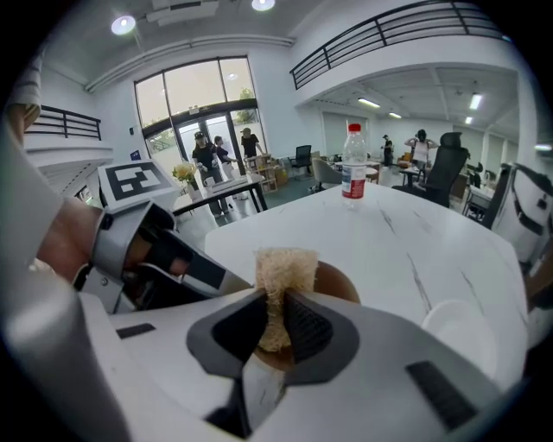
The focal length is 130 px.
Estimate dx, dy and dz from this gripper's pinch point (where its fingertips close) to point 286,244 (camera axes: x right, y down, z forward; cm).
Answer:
(2.5, -0.9, 16.5)

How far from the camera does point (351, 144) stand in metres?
0.27

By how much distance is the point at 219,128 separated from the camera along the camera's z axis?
3.19m

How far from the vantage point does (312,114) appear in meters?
3.69

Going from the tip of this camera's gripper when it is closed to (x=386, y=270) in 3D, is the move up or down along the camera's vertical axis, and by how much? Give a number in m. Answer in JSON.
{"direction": "down", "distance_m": 0.023}

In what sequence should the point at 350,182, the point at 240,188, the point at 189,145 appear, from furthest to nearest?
the point at 189,145 > the point at 240,188 > the point at 350,182

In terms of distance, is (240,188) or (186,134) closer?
(240,188)

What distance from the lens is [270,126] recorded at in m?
3.43

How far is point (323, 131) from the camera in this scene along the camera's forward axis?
410.5 centimetres

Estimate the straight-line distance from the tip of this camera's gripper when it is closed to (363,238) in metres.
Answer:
0.23

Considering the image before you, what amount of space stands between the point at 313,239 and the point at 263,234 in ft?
0.39

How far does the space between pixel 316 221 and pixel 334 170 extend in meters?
1.11

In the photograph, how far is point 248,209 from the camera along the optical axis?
2629 mm

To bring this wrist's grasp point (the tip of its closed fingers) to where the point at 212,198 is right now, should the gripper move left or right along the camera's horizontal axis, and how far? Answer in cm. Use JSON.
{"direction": "left", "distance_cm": 47.9}

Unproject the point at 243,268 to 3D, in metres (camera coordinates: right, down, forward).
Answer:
(-0.065, 0.083, 0.233)

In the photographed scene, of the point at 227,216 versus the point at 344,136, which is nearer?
the point at 227,216

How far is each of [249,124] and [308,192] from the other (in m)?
2.95

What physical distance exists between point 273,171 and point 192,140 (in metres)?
2.68

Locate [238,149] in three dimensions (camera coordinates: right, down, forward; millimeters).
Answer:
(-1205, -2310, 3648)

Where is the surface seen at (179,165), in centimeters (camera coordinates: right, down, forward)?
(-71.3, -42.6, 76.7)

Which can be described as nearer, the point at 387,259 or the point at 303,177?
the point at 387,259

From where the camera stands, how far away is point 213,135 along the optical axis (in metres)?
3.21

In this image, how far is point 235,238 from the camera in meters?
0.32

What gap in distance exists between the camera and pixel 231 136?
339.6 centimetres

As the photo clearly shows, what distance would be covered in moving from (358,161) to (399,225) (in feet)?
0.61

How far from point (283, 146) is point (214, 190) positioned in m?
3.63

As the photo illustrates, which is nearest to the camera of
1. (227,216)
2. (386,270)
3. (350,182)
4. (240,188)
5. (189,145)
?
(386,270)
